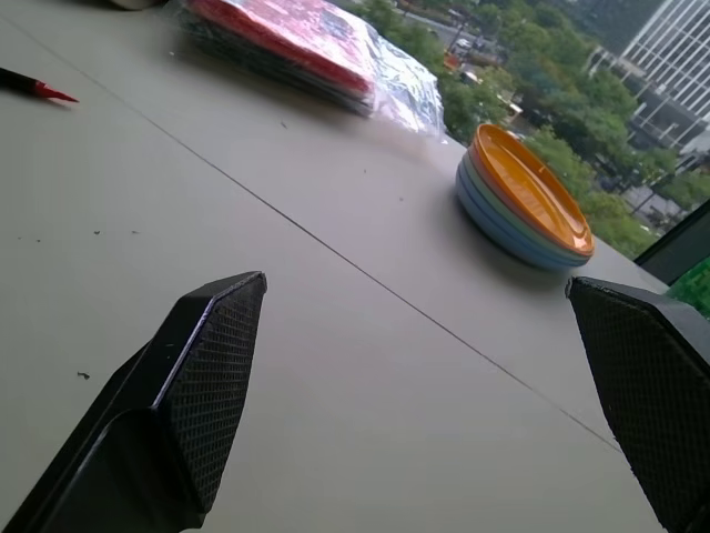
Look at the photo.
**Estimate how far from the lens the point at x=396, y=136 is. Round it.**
21 inches

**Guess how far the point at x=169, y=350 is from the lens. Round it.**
3 inches

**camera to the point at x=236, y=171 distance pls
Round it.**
14 inches

